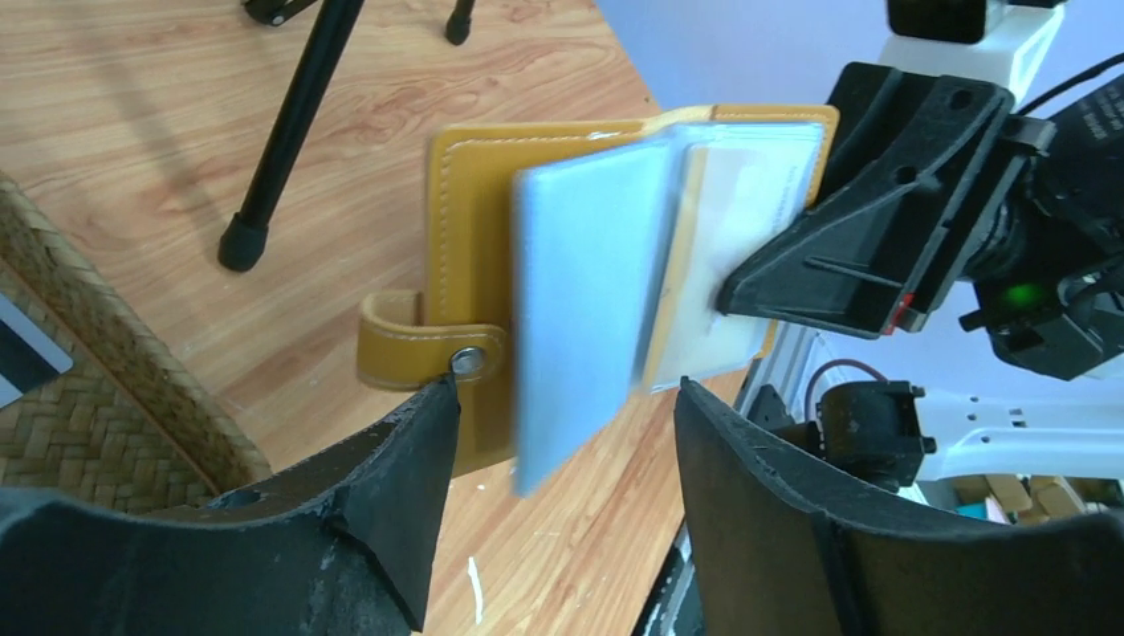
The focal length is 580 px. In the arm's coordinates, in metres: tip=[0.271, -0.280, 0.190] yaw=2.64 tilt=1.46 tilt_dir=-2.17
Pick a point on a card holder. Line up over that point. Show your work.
Card holder: at (423, 325)
Where the gripper would land: (558, 394)
Gap right in the picture ≈ -0.038 m
Gap up in the picture ≈ 0.009 m
Picture right, in the arm's axes = (cos(yaw), sin(yaw)) = (cos(2.64), sin(2.64)) = (-0.877, 0.481)
Picture up, in the arm's axes = (-sin(yaw), cos(yaw)) = (-0.481, -0.877)
Move = gap right · picture right + gap up · picture up = -0.038 · (-0.877, 0.481) + 0.009 · (-0.481, -0.877) = (0.029, -0.026) m
New position = tip + move = (0.271, -0.280) + (0.029, -0.026) = (0.300, -0.306) m
Length of the move = √(0.029² + (-0.026)²) = 0.039 m
Lined up to begin with (within 0.02 m)? 0.039 ≥ 0.02, so no
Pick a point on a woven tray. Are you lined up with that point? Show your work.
Woven tray: at (118, 436)
Where the gripper would land: (558, 394)
Gap right in the picture ≈ -0.083 m
Gap up in the picture ≈ 0.014 m, ignoring height (the point only appears below the landing spot because of the viewpoint)
Picture right, in the arm's axes = (cos(yaw), sin(yaw)) = (cos(2.64), sin(2.64)) = (-0.877, 0.481)
Picture up, in the arm's axes = (-sin(yaw), cos(yaw)) = (-0.481, -0.877)
Move = gap right · picture right + gap up · picture up = -0.083 · (-0.877, 0.481) + 0.014 · (-0.481, -0.877) = (0.066, -0.052) m
New position = tip + move = (0.271, -0.280) + (0.066, -0.052) = (0.337, -0.332) m
Length of the move = √(0.066² + (-0.052)²) = 0.084 m
Lined up (within 0.02 m)? 0.084 ≥ 0.02, so no
